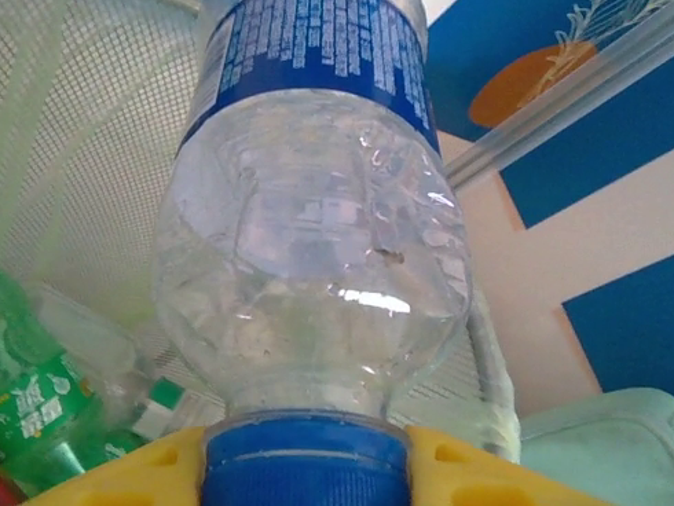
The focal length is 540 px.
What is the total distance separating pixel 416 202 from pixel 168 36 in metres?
0.175

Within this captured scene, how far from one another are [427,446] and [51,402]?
267mm

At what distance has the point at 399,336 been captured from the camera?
8.8cm

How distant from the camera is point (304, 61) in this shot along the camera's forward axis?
0.104m

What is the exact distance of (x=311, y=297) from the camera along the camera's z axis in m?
0.082

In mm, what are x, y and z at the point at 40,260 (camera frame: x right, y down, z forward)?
(-190, 5, 333)

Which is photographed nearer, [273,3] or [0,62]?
[273,3]

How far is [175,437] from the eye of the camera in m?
0.086

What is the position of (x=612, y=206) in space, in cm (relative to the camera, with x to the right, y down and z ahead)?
(34.2, -5.7, 69.7)

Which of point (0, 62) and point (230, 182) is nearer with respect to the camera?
point (230, 182)

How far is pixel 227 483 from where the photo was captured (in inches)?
2.86

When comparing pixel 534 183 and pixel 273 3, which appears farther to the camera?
pixel 534 183

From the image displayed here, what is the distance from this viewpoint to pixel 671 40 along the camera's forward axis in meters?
0.649

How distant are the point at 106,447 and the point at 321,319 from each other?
0.309m

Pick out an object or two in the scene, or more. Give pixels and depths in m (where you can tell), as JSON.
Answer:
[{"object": "green bottle", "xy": [11, 392], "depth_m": 0.272}, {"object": "clear blue-labelled bottle", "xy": [311, 248]}]

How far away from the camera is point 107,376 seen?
34.7 cm

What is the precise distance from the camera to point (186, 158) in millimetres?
104

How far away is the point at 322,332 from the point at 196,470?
2.8 centimetres
